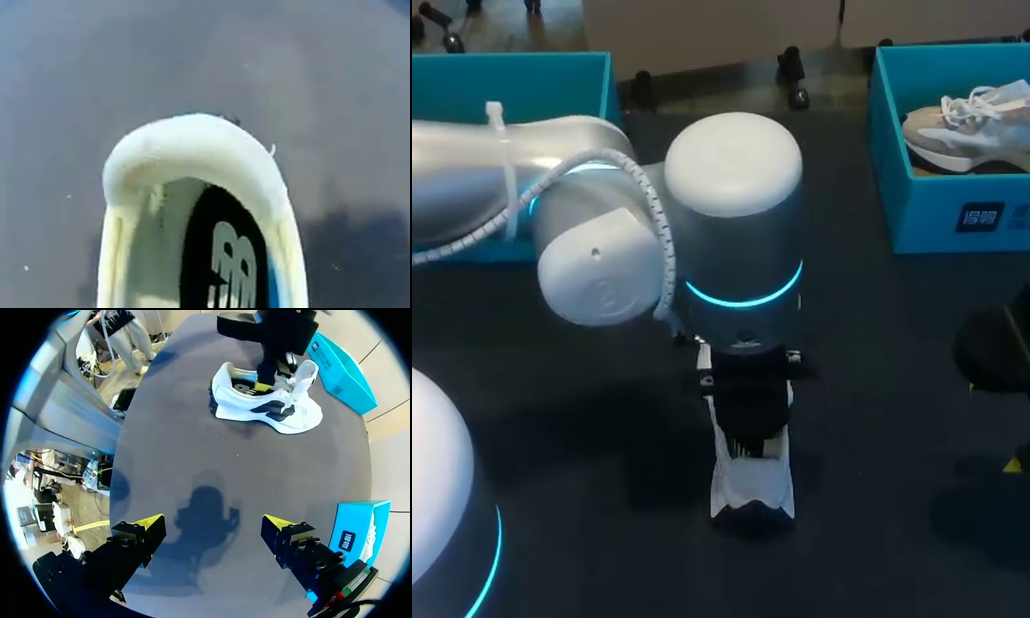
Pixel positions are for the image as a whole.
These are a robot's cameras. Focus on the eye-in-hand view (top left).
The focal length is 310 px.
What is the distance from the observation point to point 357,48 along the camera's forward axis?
0.206 metres

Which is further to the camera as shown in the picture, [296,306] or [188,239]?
[188,239]

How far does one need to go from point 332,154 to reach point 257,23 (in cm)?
10.7

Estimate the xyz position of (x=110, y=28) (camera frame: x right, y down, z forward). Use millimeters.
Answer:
(-69, -100, 214)

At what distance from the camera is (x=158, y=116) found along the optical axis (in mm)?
196

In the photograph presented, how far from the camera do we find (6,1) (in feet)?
0.766

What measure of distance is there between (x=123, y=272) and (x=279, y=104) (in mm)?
144

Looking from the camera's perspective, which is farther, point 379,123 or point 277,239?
point 379,123

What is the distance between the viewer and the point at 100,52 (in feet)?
0.688

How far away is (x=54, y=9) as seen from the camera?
224mm

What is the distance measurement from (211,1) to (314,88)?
0.329ft

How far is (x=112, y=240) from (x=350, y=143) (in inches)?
6.40

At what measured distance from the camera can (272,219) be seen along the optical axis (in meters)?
0.081

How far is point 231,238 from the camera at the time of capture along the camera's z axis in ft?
0.427

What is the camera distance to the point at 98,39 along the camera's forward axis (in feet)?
0.697

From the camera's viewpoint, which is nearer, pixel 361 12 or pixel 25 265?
pixel 25 265

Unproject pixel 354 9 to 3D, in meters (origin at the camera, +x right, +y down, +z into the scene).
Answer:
(0.122, -0.129, 0.216)
